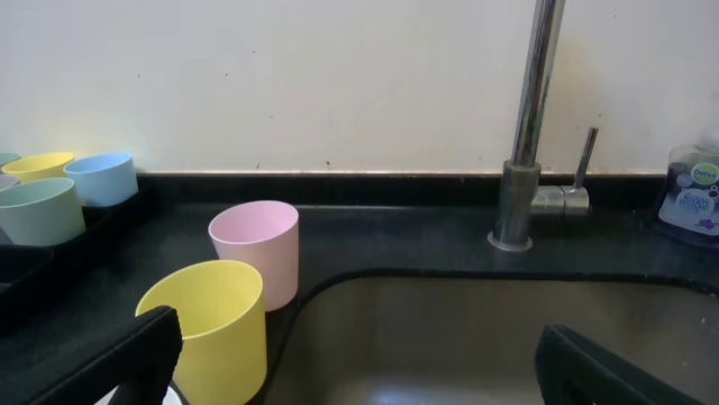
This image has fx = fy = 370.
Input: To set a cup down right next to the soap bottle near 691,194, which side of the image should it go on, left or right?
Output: Right
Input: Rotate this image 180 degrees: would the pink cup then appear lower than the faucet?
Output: No
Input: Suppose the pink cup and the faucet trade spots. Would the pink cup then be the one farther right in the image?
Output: Yes
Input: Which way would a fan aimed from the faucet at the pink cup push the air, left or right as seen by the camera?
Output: Left
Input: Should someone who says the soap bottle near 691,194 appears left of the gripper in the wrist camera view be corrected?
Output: Yes
